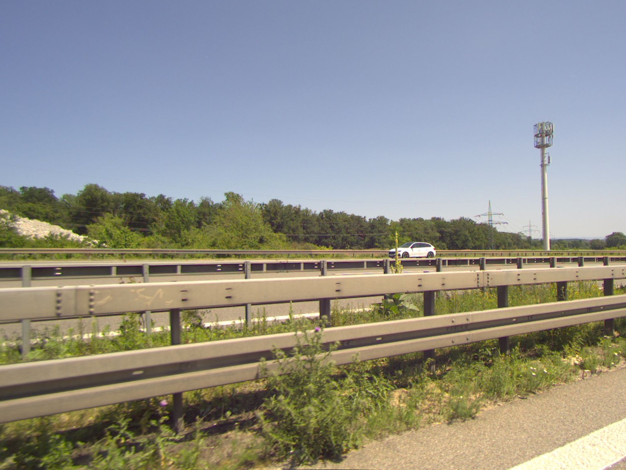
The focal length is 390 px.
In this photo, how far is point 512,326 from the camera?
4321 mm

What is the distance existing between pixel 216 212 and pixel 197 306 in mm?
58875

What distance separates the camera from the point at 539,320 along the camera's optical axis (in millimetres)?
4510

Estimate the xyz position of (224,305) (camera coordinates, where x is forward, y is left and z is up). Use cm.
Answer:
(304, 68, -53)

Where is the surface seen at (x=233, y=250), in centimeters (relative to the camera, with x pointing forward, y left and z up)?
(2982, 607, -116)

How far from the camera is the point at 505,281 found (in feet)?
15.2

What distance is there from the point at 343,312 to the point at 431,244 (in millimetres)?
27998

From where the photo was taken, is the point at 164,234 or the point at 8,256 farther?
the point at 164,234

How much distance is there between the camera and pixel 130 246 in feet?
89.4

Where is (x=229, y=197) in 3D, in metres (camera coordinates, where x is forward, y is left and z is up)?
(60.72, 12.91, 5.51)

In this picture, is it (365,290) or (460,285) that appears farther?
(460,285)

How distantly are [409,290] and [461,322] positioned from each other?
0.66m

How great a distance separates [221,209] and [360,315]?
183ft

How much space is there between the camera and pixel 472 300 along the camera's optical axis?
629 cm

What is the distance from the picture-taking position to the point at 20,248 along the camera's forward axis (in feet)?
82.2

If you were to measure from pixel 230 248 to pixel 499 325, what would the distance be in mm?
26853

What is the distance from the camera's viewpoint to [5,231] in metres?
28.5

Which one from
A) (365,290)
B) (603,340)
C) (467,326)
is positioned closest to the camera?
(365,290)

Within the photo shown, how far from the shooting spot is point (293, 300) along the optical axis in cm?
335

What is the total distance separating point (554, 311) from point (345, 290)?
3.18m

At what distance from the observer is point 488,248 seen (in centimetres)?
4026

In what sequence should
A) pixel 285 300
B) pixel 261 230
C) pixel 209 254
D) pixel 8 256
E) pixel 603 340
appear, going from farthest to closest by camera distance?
pixel 261 230, pixel 209 254, pixel 8 256, pixel 603 340, pixel 285 300

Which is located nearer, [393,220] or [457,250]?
[457,250]
